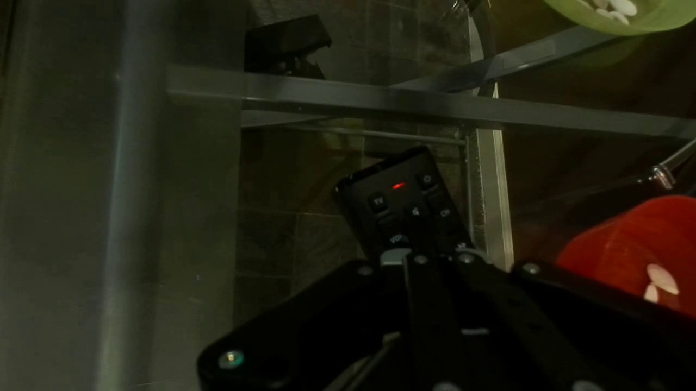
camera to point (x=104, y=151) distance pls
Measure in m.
0.186 m.
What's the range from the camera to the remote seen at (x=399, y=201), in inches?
6.8 in.
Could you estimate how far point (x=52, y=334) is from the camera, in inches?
6.6 in.
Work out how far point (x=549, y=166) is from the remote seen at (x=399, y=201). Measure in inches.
31.3 in.
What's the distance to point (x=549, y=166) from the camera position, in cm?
85.4 cm.
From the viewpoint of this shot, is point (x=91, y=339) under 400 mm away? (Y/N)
Y.
